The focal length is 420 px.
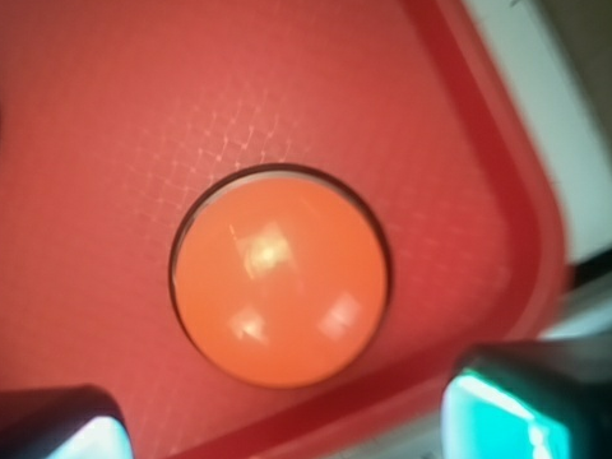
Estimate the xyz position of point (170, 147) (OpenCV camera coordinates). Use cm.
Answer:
(-5.7, -3.5, 17.6)

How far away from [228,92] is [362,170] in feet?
0.214

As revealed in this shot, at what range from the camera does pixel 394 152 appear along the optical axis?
18.1 centimetres

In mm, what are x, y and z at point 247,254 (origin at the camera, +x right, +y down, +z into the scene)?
(-18, 8, 129)

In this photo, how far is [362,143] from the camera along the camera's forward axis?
0.181 meters

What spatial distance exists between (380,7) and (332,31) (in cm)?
2.4

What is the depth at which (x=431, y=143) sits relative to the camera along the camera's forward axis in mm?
181

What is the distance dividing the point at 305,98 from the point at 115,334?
0.128 meters

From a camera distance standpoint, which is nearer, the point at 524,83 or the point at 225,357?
the point at 225,357

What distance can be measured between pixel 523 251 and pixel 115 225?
169mm

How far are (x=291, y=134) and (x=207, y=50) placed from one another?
5.1 cm

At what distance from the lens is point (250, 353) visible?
0.129 metres

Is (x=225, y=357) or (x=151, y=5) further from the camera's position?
(x=151, y=5)

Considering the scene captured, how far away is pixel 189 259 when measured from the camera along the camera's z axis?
129 millimetres

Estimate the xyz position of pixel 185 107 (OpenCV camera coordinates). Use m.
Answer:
(-0.051, -0.051, 0.178)

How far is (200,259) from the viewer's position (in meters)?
0.129

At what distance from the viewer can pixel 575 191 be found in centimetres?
19.0

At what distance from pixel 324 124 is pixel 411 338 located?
9.7 cm

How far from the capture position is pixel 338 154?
0.180 metres

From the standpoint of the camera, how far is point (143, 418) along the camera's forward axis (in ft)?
0.553
